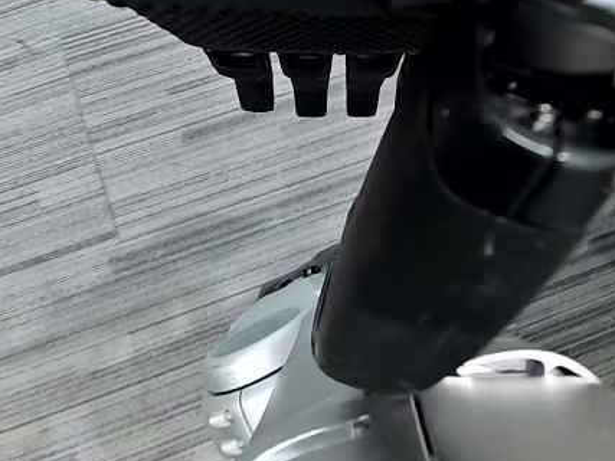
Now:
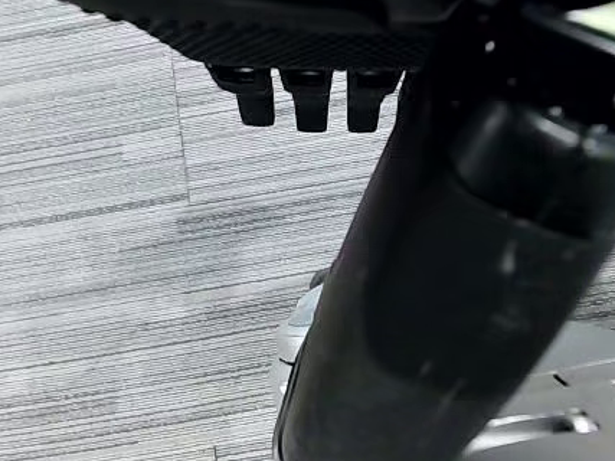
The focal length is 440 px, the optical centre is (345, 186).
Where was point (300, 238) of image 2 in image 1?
[241, 255]
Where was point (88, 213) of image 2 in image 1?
[12, 270]
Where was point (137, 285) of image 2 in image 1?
[78, 335]
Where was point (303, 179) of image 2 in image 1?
[233, 196]
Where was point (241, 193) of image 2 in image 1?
[172, 221]
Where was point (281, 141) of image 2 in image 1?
[205, 162]
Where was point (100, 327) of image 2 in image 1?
[44, 385]
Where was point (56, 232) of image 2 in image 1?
out of view
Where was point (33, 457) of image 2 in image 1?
out of view
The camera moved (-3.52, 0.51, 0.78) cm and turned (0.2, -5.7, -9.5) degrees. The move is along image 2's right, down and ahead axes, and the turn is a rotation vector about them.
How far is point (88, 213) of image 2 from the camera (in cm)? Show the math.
Match in image 1: (12, 270)
Lens distortion: small
Corrected for the turn = (12, 270) rotated by (-0.2, 5.7, 9.5) degrees = (67, 217)
Disparity in x = 67 − 88 = -21 px
Pixels from centre = 67 − 345 = -278 px
Depth = (focal length × move right − pixels from centre × move ahead) / disparity = (440 × (-3.52) − (-278) × 0.78) / (-21) = (-1548.8 − (-216.84)) / (-21) = -1331.96 / (-21) = 63.4 cm
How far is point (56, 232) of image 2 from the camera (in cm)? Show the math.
Match in image 1: out of view, so can't triangulate
Depth ≈ 62.1 cm
